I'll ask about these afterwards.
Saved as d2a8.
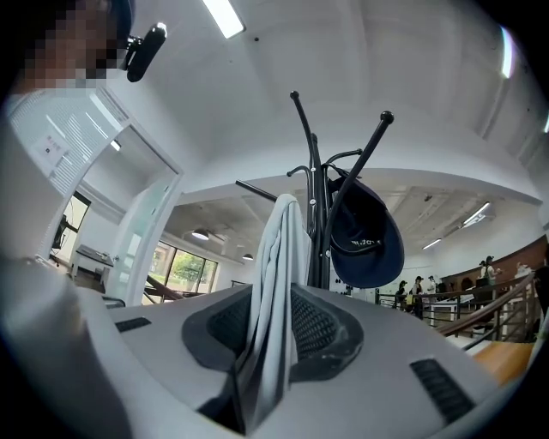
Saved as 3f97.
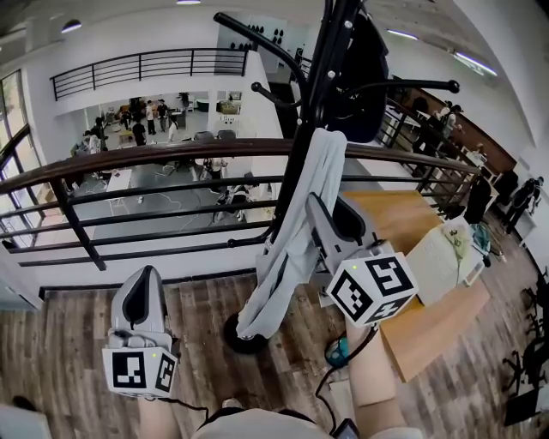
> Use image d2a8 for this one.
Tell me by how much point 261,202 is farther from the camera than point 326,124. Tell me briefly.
The range offset of point 261,202 beyond point 326,124 is 254 centimeters.
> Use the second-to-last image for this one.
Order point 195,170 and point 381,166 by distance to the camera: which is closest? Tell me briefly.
Of point 195,170 and point 381,166, nearest the camera position is point 381,166.
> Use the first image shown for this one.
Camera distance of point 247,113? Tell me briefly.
Point 247,113 is at a depth of 179 centimeters.
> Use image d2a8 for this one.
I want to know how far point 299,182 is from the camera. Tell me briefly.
The camera sees point 299,182 at a depth of 113 centimeters.
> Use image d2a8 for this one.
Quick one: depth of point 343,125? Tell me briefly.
Point 343,125 is at a depth of 127 centimeters.
